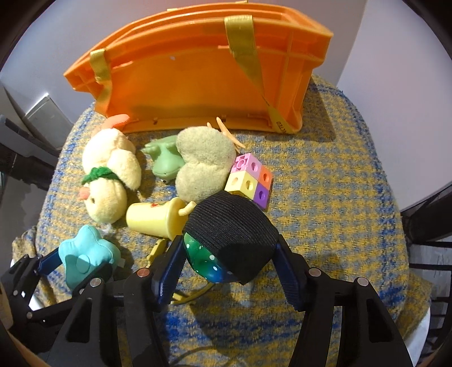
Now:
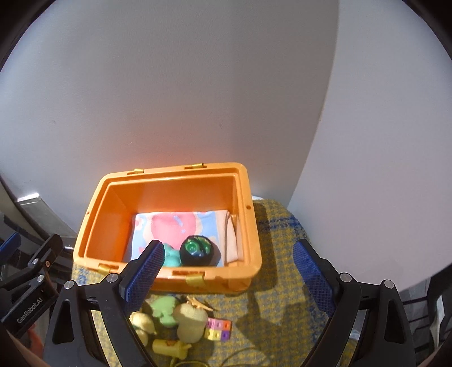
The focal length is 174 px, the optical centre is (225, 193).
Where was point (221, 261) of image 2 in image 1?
hidden
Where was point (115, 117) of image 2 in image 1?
out of view
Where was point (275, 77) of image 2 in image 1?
out of view
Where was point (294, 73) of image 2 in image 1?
out of view
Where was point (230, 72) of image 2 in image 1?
out of view
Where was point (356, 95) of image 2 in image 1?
out of view
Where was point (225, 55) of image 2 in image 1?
out of view
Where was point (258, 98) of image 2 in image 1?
out of view
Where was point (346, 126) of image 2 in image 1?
out of view
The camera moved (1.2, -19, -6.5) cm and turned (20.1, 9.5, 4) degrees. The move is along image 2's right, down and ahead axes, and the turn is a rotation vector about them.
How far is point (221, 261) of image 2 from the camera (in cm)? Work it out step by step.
In image 1: hidden, so can't triangulate
Depth by eye ≈ 34.8 cm
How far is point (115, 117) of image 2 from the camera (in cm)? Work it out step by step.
In image 1: out of view, so can't triangulate
Depth by eye ≈ 30.6 cm
